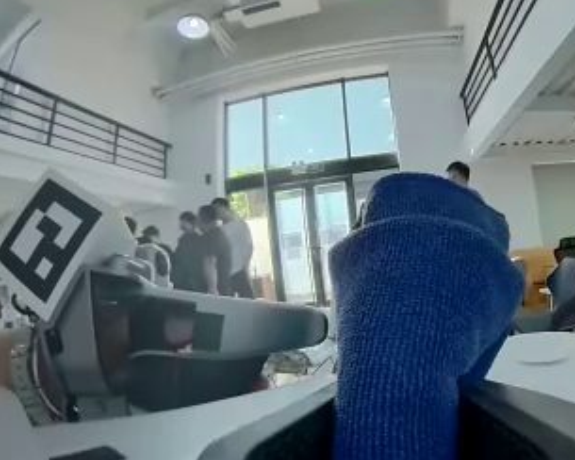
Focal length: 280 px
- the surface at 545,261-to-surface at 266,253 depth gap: 2.34 m
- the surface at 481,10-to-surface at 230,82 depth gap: 3.09 m
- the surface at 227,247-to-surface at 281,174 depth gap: 2.79 m
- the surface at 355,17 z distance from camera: 4.59 m
